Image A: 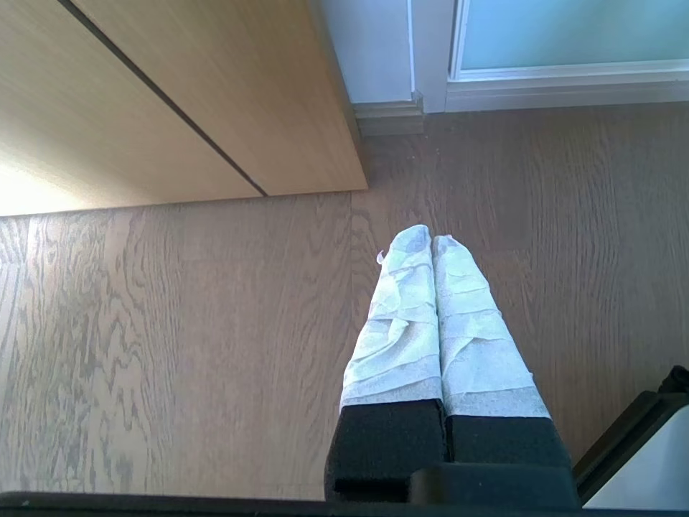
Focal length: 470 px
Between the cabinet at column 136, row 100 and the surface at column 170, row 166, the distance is one hundred fifty-six millimetres.
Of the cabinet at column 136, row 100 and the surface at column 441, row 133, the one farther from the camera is the surface at column 441, row 133.
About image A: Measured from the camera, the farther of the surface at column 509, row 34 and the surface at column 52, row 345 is the surface at column 52, row 345.
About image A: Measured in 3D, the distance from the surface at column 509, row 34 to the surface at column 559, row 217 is two hundred sixty-nine millimetres.
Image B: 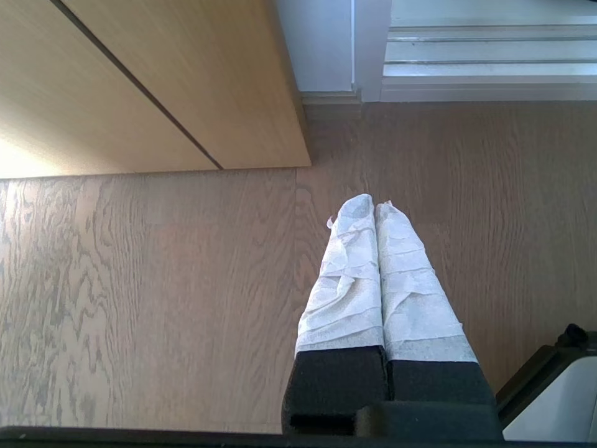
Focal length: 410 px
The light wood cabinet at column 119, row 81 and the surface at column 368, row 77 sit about three hundred seventy-nine millimetres from each other.
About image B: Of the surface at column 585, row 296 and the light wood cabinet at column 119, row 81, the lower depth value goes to the light wood cabinet at column 119, row 81.
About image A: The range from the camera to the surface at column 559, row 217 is six hundred eighty-one millimetres.
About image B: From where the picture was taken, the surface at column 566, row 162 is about six hundred seventy-nine millimetres away.
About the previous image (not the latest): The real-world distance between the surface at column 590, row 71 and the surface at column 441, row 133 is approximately two hundred twenty-five millimetres.
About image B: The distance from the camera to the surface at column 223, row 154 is six hundred fifty-four millimetres.
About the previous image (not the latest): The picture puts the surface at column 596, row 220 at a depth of six hundred seventy-two millimetres.
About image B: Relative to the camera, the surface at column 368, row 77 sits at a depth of six hundred fifty-eight millimetres.
